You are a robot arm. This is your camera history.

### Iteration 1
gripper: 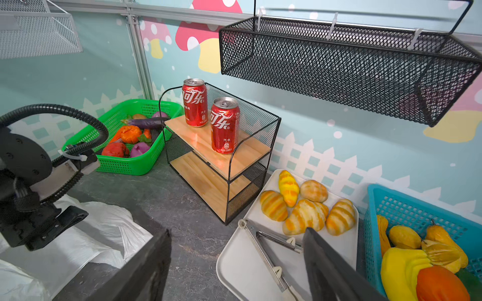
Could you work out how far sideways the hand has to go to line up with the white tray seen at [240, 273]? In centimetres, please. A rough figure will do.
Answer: 1 cm right

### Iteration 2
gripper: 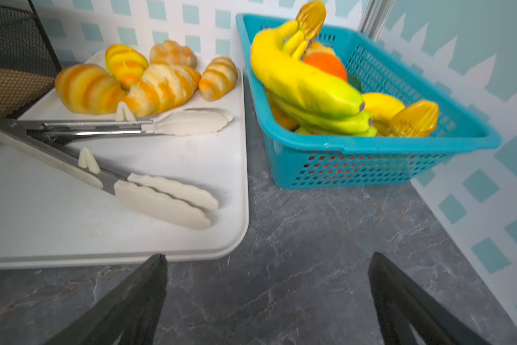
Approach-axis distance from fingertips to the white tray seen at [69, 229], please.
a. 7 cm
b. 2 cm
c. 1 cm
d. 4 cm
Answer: a. 7 cm
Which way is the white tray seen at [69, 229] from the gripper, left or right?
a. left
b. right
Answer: a. left
